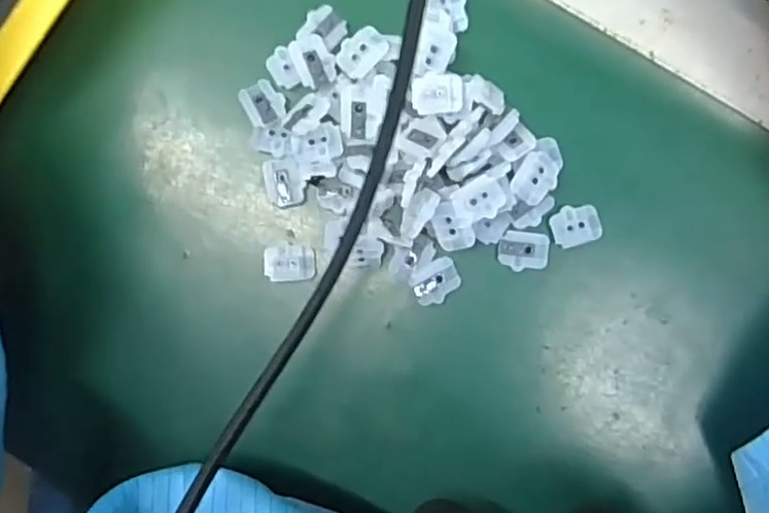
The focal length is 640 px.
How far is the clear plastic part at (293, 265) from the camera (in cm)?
28.2
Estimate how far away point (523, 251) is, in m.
0.28
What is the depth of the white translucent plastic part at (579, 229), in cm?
27.8
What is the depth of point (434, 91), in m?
0.27
